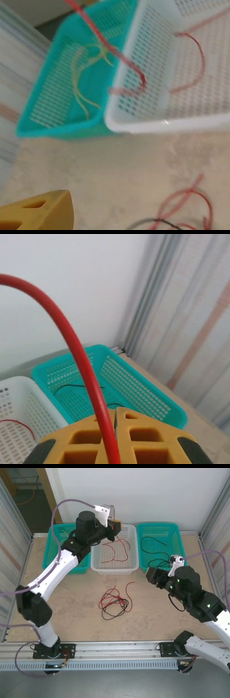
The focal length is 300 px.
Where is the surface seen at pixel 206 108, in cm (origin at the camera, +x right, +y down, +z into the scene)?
(15.7, -1.1, 48.8)

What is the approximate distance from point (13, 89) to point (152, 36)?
506 millimetres

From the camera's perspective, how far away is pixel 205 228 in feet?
1.33

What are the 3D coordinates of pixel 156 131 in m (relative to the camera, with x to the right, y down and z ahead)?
(0.059, 0.022, 0.413)

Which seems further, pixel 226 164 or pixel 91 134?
pixel 91 134

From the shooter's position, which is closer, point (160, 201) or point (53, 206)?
point (53, 206)

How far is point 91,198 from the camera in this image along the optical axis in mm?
576

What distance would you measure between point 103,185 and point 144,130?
193 millimetres

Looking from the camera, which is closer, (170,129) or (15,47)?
(170,129)

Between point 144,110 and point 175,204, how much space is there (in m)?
0.17

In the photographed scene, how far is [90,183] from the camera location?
0.60 metres

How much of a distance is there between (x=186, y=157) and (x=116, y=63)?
20.9 cm

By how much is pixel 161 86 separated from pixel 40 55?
556mm

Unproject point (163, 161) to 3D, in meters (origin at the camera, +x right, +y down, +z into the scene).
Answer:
(0.084, 0.079, 0.506)

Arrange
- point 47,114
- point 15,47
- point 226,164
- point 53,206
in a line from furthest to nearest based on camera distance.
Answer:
point 15,47 → point 47,114 → point 226,164 → point 53,206

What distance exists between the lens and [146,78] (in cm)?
55.4

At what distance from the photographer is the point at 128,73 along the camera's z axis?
53.0 centimetres

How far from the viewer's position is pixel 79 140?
26.90 inches

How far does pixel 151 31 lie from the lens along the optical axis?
0.59m

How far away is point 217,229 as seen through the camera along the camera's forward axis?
39.4 cm

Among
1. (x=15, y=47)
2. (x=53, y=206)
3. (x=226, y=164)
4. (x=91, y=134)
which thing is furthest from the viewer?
(x=15, y=47)

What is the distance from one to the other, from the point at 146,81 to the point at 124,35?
0.10 metres

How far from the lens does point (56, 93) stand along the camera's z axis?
0.74 meters
